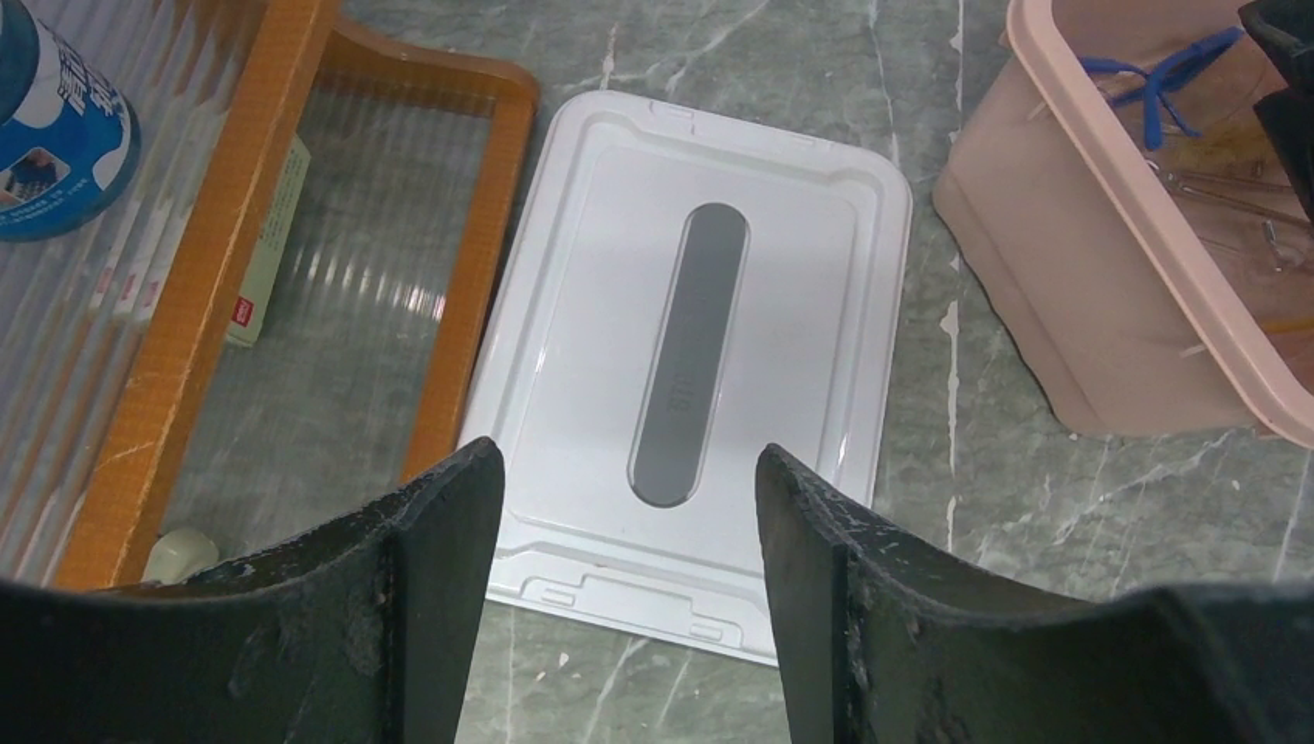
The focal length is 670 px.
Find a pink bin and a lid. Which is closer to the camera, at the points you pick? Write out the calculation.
Pink bin: at (1152, 357), depth ≈ 27.6 cm
Lid: at (691, 337), depth ≈ 35.8 cm
Compare the depths: 27.6 < 35.8
Closer: pink bin
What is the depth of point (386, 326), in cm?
36.2
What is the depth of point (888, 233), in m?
0.383
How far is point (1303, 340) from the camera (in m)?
0.362
